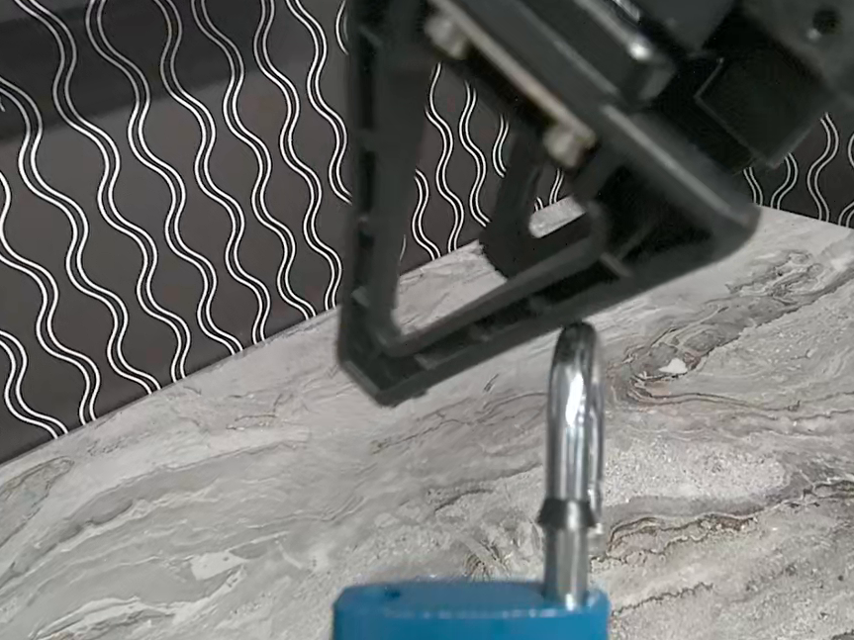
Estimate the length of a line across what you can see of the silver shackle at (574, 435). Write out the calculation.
True span ≈ 3.9 cm
Opposite edges: (562, 605), (583, 324)
Apparent span = √((583 - 562)² + (605 - 324)²) = 282 px
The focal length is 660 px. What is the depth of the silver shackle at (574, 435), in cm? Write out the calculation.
Depth = focal length × true span / apparent span = 660 × 3.9 / 282 = 9.1 cm
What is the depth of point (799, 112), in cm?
8.6
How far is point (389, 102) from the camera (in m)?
0.099
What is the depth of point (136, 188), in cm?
56.7
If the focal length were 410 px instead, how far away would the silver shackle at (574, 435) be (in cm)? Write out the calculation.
Depth = focal length × true span / apparent span = 410 × 3.9 / 282 = 5.7 cm
